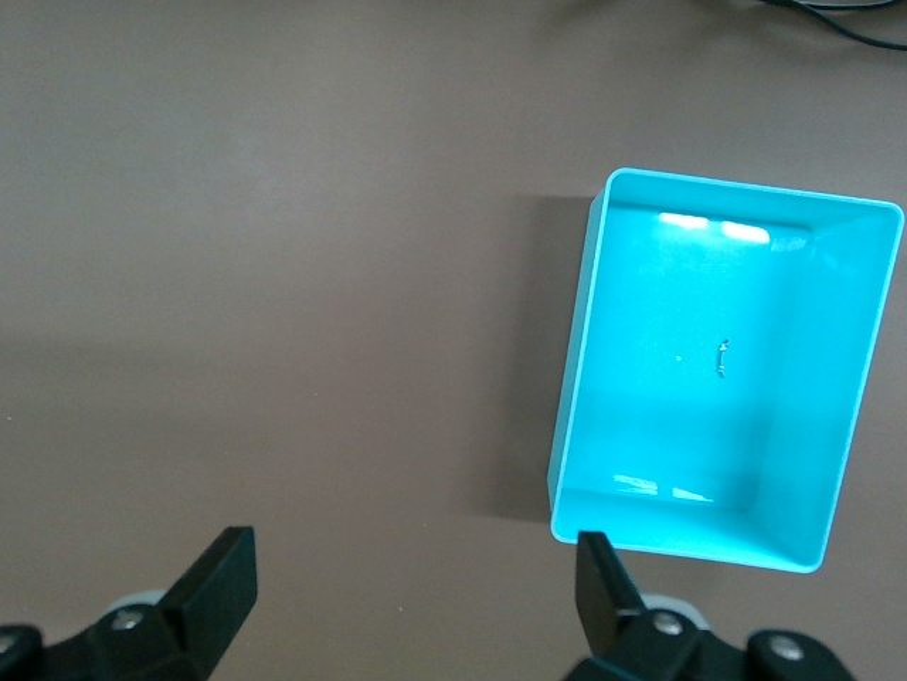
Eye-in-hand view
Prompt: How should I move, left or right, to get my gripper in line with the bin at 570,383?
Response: Should be right.

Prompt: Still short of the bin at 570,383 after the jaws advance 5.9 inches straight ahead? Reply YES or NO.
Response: YES

